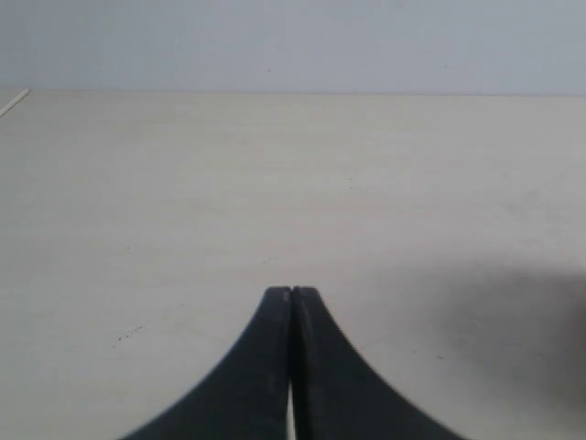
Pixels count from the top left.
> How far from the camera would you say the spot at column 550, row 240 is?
16.0 in.
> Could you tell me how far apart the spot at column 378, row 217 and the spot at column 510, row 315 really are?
5.6 in.
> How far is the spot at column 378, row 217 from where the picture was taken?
17.0 in.
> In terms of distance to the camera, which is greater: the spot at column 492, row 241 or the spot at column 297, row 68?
The spot at column 297, row 68.
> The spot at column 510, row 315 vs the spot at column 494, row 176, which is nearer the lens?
The spot at column 510, row 315.
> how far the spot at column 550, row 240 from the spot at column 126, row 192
16.0 in.
